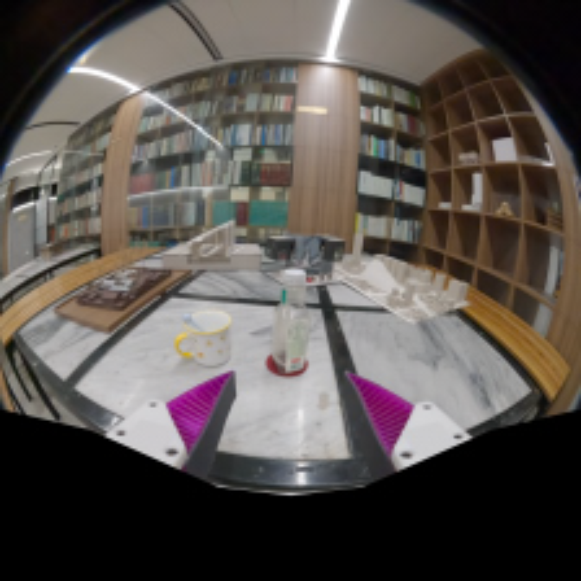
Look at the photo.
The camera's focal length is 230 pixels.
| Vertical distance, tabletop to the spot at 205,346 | 6 centimetres |
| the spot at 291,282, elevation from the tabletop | 19 centimetres |
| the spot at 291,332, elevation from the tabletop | 10 centimetres |
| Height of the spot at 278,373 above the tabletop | 0 centimetres |
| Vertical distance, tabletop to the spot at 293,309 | 14 centimetres |
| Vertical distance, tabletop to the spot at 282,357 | 5 centimetres |
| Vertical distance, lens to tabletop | 31 centimetres |
